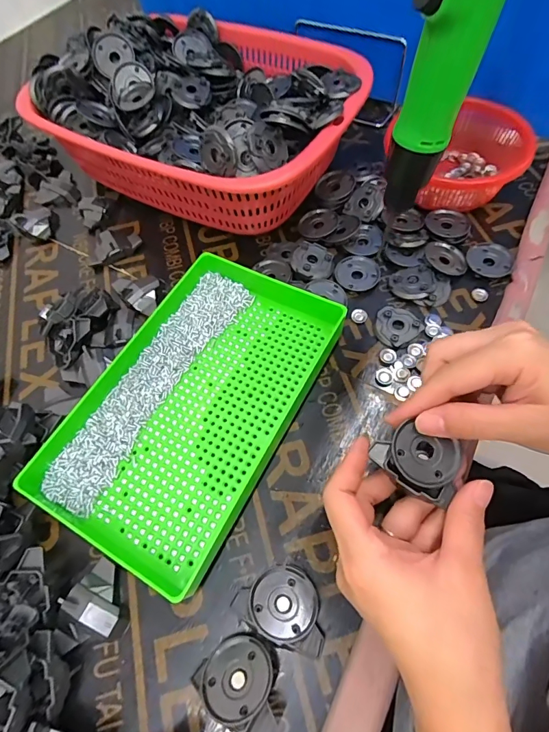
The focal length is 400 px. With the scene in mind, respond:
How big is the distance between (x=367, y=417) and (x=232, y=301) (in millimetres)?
159

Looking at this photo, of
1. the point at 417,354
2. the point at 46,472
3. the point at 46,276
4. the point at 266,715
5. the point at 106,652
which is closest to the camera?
the point at 266,715

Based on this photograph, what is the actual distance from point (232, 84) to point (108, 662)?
1.788 ft

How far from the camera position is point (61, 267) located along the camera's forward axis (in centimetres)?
42.8

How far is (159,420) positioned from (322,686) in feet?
0.70

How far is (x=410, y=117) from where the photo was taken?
219 millimetres

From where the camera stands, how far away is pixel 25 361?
0.37 meters

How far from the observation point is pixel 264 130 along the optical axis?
1.090 ft

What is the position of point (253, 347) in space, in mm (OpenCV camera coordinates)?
(-18, -16, 350)

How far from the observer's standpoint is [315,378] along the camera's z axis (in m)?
0.34

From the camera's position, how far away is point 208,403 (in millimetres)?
327

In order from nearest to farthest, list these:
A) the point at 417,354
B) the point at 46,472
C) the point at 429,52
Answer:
the point at 429,52 → the point at 46,472 → the point at 417,354

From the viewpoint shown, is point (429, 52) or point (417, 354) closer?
point (429, 52)

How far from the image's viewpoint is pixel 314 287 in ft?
1.24

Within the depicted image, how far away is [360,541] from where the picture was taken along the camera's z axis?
0.22 meters

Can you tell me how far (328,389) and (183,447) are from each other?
0.422 feet

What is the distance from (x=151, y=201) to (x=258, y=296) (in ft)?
0.57

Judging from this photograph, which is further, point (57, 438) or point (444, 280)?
point (444, 280)

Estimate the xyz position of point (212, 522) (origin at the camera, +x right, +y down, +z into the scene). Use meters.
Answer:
(-0.044, 0.112, 0.283)

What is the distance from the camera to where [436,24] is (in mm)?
183

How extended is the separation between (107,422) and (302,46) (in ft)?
1.44

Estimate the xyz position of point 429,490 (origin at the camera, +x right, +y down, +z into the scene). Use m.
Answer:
(0.093, 0.075, 0.238)

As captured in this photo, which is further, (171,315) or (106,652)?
(171,315)
